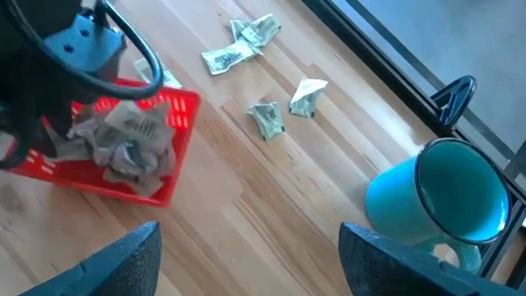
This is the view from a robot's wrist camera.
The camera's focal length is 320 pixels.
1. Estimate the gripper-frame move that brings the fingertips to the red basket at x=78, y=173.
left 161 millimeters, down 56 millimeters, forward 217 millimeters
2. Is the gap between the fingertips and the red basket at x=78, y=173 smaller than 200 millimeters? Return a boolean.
false
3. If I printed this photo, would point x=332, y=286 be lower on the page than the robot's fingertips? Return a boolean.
true
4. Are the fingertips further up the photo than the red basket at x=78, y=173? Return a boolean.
false
